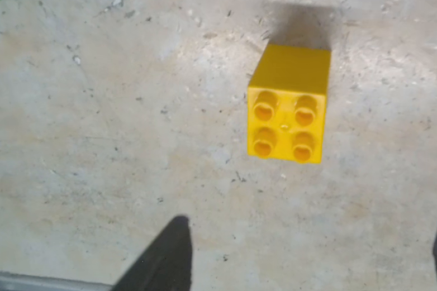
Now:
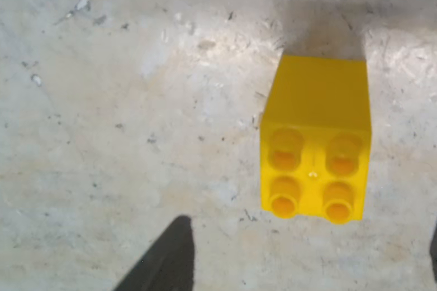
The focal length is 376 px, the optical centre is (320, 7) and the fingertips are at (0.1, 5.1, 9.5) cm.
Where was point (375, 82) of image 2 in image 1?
[337, 67]
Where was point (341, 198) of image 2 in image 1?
[305, 143]
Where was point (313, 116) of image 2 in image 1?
[285, 83]
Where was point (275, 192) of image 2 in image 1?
[257, 138]
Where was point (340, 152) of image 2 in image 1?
[304, 107]
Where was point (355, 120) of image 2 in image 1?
[316, 87]
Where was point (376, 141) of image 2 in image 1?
[339, 113]
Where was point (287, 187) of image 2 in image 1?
[266, 135]
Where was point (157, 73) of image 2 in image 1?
[171, 57]
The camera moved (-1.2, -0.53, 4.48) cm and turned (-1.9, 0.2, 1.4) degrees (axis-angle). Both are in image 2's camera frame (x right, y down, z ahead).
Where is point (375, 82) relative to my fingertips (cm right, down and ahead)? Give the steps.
Match in image 1: (337, 67)
Lens distortion: small
Without the rotation = (337, 67) rotated by (1.9, -0.2, -1.4) degrees = (337, 54)
Shift in x = 337 - 375 = -38 px
Pixels from centre = 337 - 320 = 17 px
Depth = (focal length * move right - pixels from centre * move ahead) / shift = (376 * (-1.2) - 17 * 4.48) / (-38) = (-451.2 - 76.16) / (-38) = -527.36 / (-38) = 13.9 cm
Right of the camera: about 2.0 cm
Down from the camera: about 2.6 cm
Offset = (right, down, depth) - fingertips = (2.0, 2.6, 13.9) - (0.1, 5.1, 9.5) = (1.9, -2.5, 4.4) cm
Would the fingertips close on that exact spot? no
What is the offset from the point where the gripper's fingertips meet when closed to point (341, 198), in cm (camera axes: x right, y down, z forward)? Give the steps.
Match in image 1: (305, 143)
Lens distortion: small
Without the rotation = (305, 143) rotated by (1.9, -0.2, -1.4) degrees = (307, 129)
Shift in y = 129 - 198 = -69 px
Pixels from centre = 129 - 7 = 122 px
Depth = (focal length * move down - pixels from centre * move ahead) / shift = (376 * (-0.53) - 122 * 4.48) / (-69) = (-199.28 - 546.56) / (-69) = -745.84 / (-69) = 10.8 cm
Right of the camera: about 0.6 cm
Down from the camera: about 5.1 cm
Offset = (right, down, depth) - fingertips = (0.6, 5.1, 10.8) - (0.1, 5.1, 9.5) = (0.5, 0.0, 1.3) cm
Would the fingertips close on that exact spot? maybe
